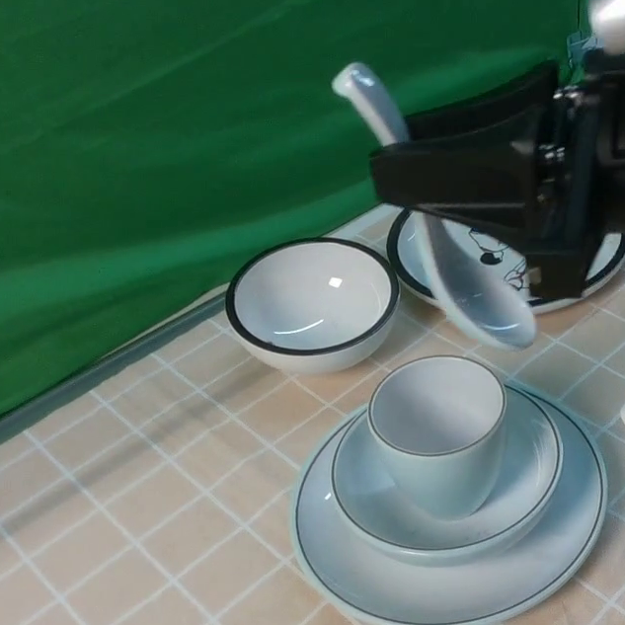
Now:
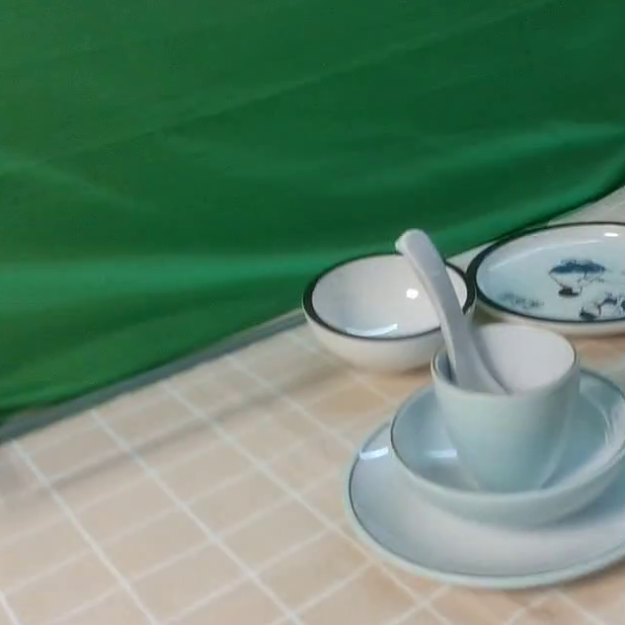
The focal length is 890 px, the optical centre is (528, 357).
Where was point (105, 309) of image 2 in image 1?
[20, 325]
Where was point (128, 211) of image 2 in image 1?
[28, 225]
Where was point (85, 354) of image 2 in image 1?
[7, 371]
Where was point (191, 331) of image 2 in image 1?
[111, 329]
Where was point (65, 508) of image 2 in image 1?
[21, 553]
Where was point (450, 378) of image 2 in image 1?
[385, 430]
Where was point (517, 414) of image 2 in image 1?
[452, 472]
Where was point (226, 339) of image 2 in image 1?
[148, 331]
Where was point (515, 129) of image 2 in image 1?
[424, 71]
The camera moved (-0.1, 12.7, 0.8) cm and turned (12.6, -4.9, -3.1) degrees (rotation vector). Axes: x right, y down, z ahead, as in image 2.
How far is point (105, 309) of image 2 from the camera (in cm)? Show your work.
Match in image 1: (20, 325)
Lens distortion: small
Corrected for the turn = (20, 325) rotated by (-12.6, 4.9, 3.1) degrees = (108, 495)
Parallax in y = 495 - 309 = 186 px
Pixels from centre = 495 - 357 = 138 px
Depth = (focal length * move down - pixels from centre * move ahead) / parallax = (890 * 12.7 - 138 * 0.8) / 186 = (11303 - 110.4) / 186 = 11192.6 / 186 = 60.2 cm
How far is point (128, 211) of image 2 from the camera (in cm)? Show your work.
Match in image 1: (28, 225)
Lens distortion: small
Corrected for the turn = (28, 225) rotated by (-12.6, 4.9, 3.1) degrees = (131, 400)
Parallax in y = 400 - 211 = 189 px
Pixels from centre = 400 - 357 = 43 px
Depth = (focal length * move down - pixels from centre * move ahead) / parallax = (890 * 12.7 - 43 * 0.8) / 189 = (11303 - 34.4) / 189 = 11268.6 / 189 = 59.6 cm
